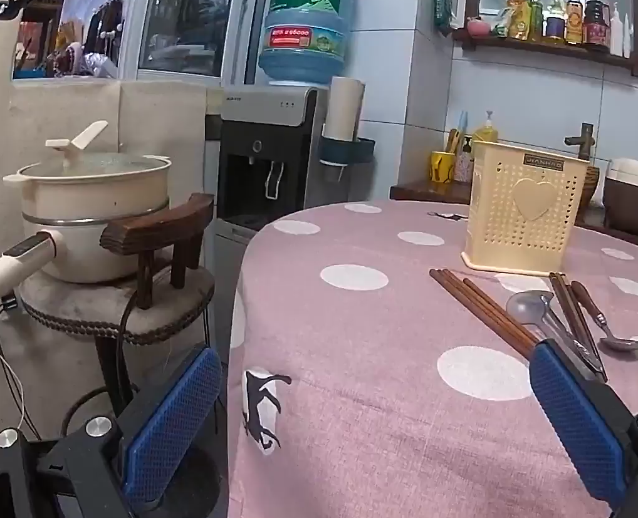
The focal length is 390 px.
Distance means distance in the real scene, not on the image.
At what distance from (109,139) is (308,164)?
1.734ft

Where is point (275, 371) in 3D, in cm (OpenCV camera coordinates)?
(-3.2, 7.9, 26.1)

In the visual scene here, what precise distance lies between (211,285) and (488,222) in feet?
1.520

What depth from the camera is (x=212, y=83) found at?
1.076m

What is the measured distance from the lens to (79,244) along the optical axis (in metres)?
0.478

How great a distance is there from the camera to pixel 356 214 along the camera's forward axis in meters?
0.674

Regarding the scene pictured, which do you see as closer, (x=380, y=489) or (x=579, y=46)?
(x=380, y=489)

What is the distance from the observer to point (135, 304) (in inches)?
20.29

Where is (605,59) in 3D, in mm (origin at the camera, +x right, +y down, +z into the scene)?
(945, -674, 894)

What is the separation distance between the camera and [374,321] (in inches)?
12.20

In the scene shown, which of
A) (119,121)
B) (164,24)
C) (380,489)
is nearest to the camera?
(380,489)

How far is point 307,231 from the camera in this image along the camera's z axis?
544 mm

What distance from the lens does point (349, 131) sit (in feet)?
3.102

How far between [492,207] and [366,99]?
817mm

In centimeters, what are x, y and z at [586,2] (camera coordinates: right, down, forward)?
(88.3, -87.9, 85.1)

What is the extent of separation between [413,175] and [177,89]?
0.776m

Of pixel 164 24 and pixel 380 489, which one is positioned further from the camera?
pixel 164 24

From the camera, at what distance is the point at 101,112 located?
0.780m

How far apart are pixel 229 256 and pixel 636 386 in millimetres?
1092

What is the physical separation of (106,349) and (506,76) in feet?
4.828

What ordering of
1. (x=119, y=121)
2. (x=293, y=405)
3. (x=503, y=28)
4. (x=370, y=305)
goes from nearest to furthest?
(x=293, y=405)
(x=370, y=305)
(x=119, y=121)
(x=503, y=28)

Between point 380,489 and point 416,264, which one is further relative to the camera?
point 416,264

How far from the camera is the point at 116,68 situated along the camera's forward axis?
82.3 centimetres
